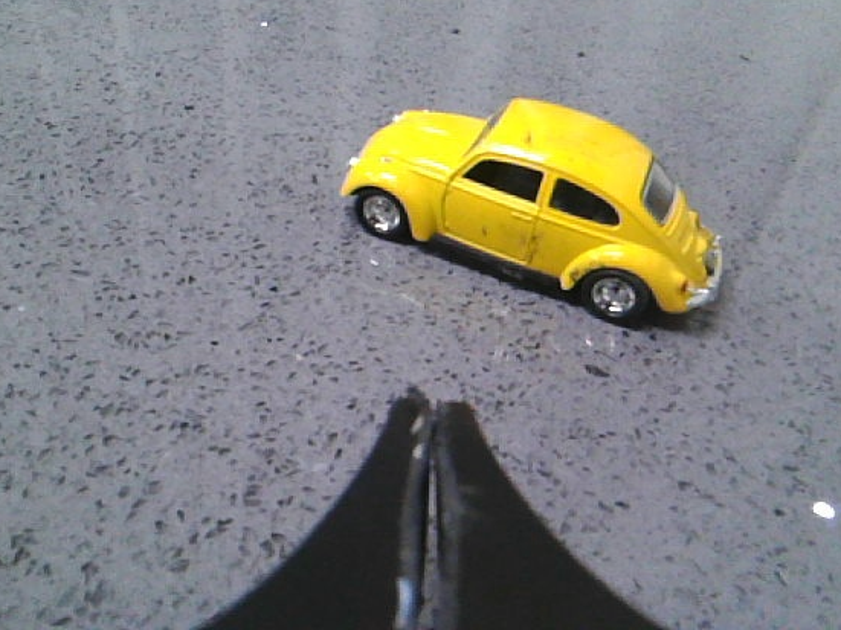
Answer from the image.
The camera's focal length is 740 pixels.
depth from camera for the yellow beetle located at column 541, row 186
Don't use digits. one hundred ninety-five millimetres
length the yellow beetle located at column 541, row 186 please
Don't use digits. one hundred six millimetres
Is the yellow beetle located at column 541, row 186 small enough across to fit a 20 millimetres opening? no
